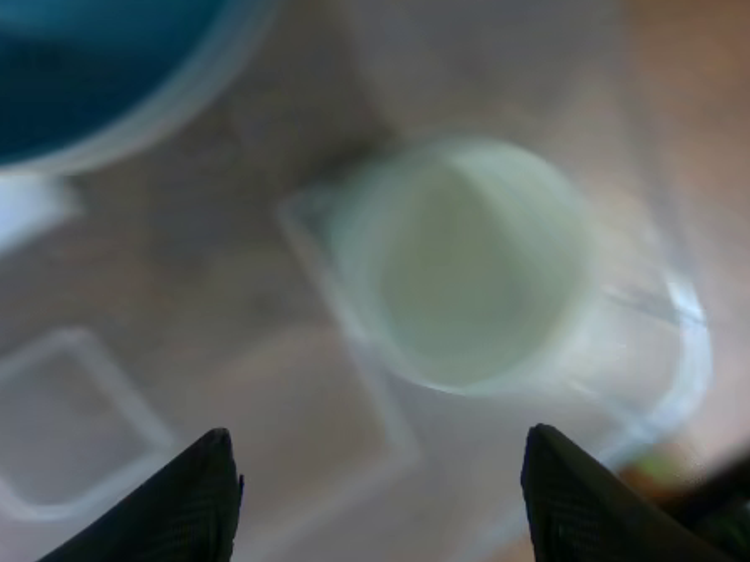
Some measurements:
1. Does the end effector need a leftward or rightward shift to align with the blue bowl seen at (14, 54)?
left
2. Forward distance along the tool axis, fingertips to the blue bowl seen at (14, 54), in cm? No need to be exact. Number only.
13
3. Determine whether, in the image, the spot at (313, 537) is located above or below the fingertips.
below
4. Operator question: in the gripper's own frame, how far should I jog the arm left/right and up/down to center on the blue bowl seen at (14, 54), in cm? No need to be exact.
left by 13 and up by 6
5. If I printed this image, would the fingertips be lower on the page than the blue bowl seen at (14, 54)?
yes
